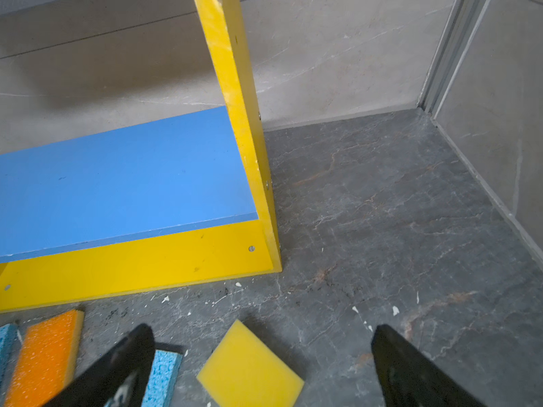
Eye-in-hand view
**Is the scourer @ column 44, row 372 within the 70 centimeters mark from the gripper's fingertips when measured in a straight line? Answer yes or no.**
yes

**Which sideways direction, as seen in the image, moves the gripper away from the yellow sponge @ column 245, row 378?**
right

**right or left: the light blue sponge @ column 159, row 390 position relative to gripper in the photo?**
left

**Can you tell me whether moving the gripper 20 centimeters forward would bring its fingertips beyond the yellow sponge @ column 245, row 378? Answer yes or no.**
yes

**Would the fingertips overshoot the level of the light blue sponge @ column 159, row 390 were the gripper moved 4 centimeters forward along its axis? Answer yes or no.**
no

